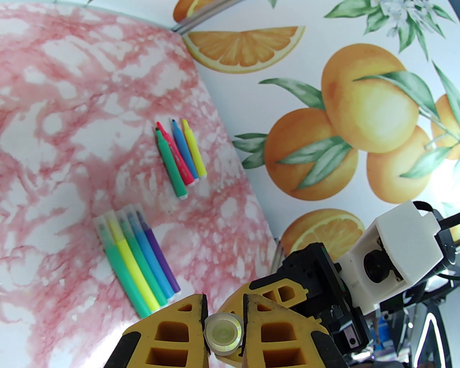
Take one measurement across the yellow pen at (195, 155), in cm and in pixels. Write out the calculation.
Physical size: about 11.8 cm
Opposite edges: (183, 119), (203, 177)
Apparent size = sqrt((203 - 183)^2 + (177 - 119)^2) = 61 px
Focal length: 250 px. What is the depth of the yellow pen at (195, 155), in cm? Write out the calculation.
Depth = focal length * physical size / apparent size = 250 * 11.8 / 61 = 48.4 cm
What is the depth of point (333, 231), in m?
0.690
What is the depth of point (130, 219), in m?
0.271
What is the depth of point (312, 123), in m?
0.606
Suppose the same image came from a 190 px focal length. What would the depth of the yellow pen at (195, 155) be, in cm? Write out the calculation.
Depth = focal length * physical size / apparent size = 190 * 11.8 / 61 = 36.8 cm
